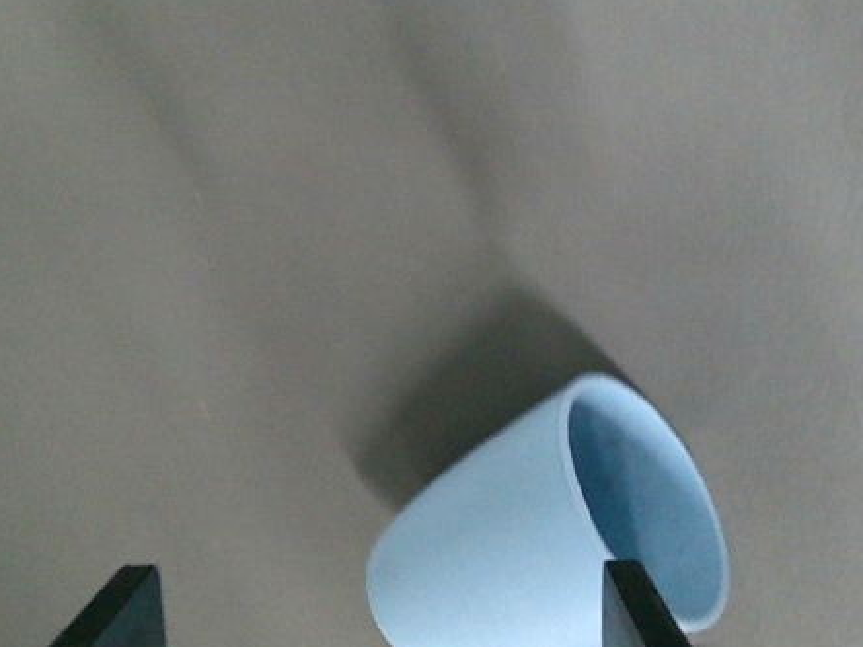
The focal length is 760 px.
**Question:** Is the cup @ (528, 534) at a distance of less than 10 cm from the tips of the gripper fingers? Return a boolean.
**Answer:** true

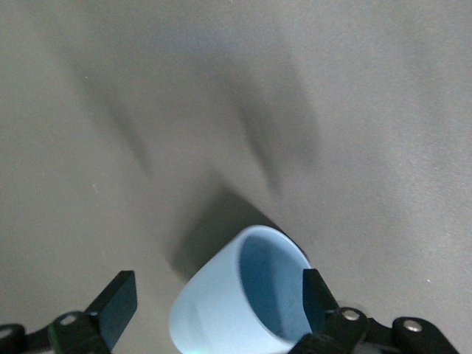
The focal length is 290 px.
**Question:** Is the cup @ (236, 302) at a distance of less than 2.5 cm from the tips of the gripper fingers? Return a boolean.
**Answer:** true

